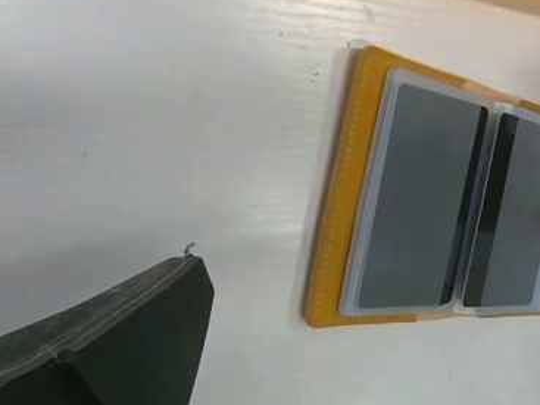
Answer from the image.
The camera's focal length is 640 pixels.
whether pixel (115,342) is farther from the viewer than pixel (121,31)
(Y/N)
N
What's the spatial distance between pixel (19,86) and pixel (403,377)?
18.8 cm
How long would a straight line from pixel (187,231) to pixel (121,31) be?
6.1 cm
Guess how far pixel (19,86) is from the lens.
17.4 cm
Tell me the distance from the camera to pixel (187,231).
20.6 cm
Depth order question: does pixel (140,0) come after pixel (528,354) going away from the camera? (Y/N)
N
How far does the camera sit from pixel (403,377)?
27.3 cm
